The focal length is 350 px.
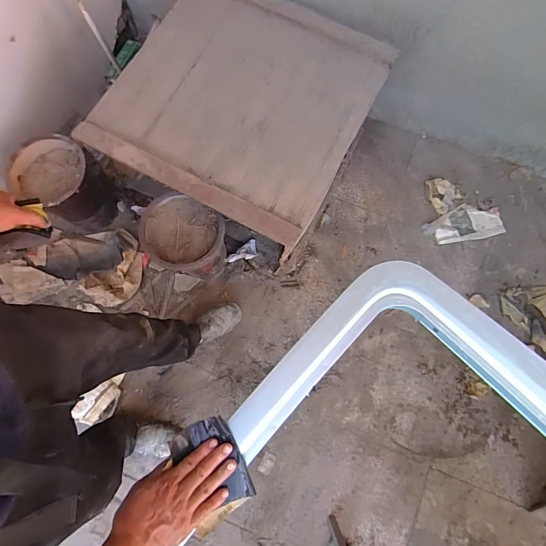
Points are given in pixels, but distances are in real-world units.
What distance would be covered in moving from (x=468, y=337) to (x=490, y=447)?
840 mm

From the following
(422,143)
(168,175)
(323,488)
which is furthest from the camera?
(422,143)

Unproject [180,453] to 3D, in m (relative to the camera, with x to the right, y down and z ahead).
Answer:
(-0.152, 0.296, 0.576)

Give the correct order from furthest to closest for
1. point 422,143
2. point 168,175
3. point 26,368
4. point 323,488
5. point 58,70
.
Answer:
point 422,143
point 58,70
point 323,488
point 168,175
point 26,368

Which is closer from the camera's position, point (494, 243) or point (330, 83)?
point (330, 83)

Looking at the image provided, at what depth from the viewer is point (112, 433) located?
919 millimetres

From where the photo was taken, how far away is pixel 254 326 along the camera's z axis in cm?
127.7

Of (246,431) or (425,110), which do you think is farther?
(425,110)

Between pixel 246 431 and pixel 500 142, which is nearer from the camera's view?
pixel 246 431

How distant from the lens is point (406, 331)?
129.7 centimetres

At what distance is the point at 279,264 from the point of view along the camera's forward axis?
133.9 cm

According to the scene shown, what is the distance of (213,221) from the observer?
1.093m

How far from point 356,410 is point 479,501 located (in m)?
0.486

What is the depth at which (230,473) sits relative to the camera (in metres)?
0.564

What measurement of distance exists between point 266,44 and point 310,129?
0.980ft

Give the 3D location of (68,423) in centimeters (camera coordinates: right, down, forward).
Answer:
(-34.2, 25.2, 58.6)

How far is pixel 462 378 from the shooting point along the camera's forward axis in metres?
1.258

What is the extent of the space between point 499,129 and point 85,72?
160.2 cm

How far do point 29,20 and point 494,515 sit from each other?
2.196m

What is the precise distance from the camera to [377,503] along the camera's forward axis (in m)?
1.152

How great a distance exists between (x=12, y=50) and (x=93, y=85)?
309mm

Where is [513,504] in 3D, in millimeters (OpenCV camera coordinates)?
(800, 769, 1168)

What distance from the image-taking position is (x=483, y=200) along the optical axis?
56.08 inches
